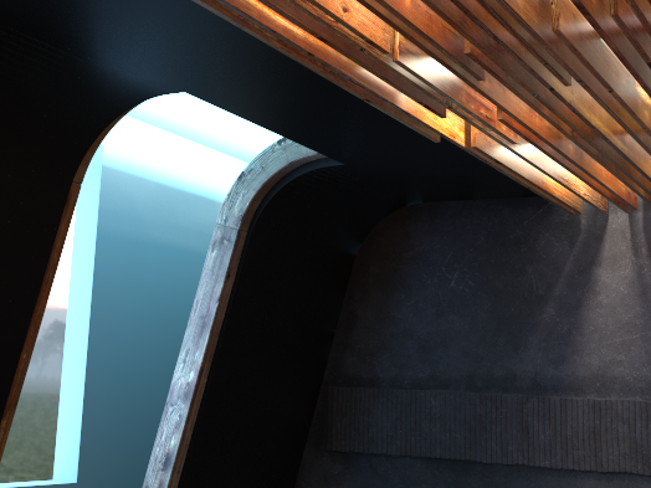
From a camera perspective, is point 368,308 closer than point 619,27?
No

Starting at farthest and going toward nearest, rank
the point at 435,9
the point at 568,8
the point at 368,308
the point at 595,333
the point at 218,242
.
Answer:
1. the point at 368,308
2. the point at 595,333
3. the point at 218,242
4. the point at 568,8
5. the point at 435,9

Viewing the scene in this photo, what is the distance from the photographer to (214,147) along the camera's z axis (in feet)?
28.5

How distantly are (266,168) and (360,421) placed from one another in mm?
2222

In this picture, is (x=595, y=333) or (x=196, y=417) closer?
(x=196, y=417)

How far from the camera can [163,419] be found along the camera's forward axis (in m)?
6.85

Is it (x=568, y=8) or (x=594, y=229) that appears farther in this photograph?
(x=594, y=229)

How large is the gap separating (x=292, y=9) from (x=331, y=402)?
16.2 ft

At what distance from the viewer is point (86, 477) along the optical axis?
7.27 meters

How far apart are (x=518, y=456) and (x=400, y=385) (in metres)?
0.94

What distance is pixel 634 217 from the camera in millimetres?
7388

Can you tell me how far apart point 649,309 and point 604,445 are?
2.95 feet

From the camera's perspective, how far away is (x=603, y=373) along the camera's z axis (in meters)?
7.36

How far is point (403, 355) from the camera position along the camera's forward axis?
7983 mm

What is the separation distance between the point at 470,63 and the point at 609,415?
3.77 metres

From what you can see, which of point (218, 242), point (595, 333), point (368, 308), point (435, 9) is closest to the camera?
point (435, 9)

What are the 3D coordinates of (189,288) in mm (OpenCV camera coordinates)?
(-1045, 340, 8413)

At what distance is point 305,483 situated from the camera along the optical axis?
323 inches

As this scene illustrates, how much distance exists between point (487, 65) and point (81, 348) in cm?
412

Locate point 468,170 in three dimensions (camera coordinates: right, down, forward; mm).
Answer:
(873, -453, 6753)

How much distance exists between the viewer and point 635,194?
7179 millimetres

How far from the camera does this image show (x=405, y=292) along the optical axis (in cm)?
803

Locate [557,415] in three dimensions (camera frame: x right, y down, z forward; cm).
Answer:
(149, 109, 744)
